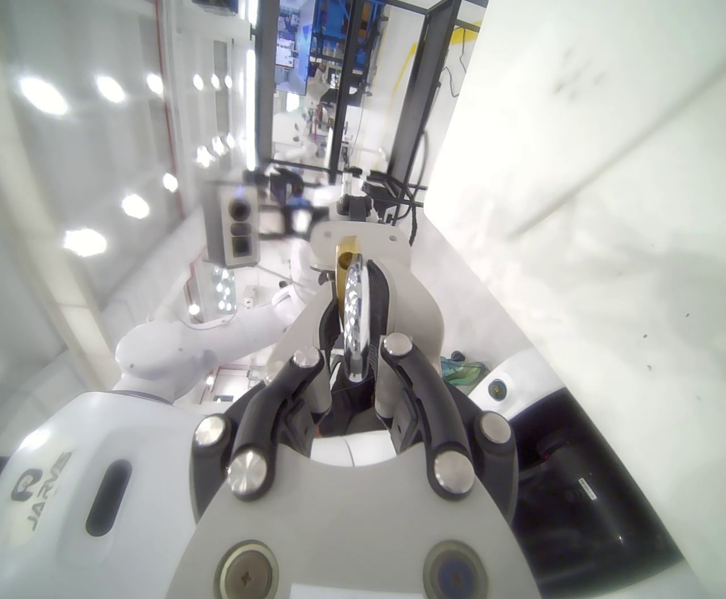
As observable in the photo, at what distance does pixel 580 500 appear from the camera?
19.54 inches

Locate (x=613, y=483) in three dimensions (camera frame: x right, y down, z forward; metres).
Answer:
(0.468, 0.365, 0.460)

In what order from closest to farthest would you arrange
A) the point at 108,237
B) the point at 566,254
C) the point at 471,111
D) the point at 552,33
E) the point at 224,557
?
the point at 224,557
the point at 566,254
the point at 552,33
the point at 471,111
the point at 108,237

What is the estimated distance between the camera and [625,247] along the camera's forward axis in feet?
0.633

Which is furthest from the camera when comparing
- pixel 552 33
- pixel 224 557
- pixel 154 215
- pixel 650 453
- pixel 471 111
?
pixel 154 215

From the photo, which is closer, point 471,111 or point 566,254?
point 566,254

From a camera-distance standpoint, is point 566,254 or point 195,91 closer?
point 566,254

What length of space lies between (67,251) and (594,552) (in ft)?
14.643

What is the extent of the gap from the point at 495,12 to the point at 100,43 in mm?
4840

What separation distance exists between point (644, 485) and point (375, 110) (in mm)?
4424

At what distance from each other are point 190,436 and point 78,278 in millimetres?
4061

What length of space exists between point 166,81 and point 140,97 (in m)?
0.585

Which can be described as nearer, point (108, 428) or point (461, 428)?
point (461, 428)

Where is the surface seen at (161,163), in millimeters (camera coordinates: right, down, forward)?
(-3239, -2004, 4289)

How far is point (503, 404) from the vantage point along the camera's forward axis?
0.598 metres

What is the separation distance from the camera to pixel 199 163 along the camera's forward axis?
5045mm

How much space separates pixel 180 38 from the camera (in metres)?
3.889

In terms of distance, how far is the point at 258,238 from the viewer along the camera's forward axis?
234 millimetres

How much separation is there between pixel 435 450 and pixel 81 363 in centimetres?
495.4

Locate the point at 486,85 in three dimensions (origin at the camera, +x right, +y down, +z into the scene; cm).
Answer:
(18.0, -28.8, 37.7)

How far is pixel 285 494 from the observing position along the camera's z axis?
0.174 feet

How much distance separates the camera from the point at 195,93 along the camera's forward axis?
4554mm

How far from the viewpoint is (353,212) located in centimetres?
19.7
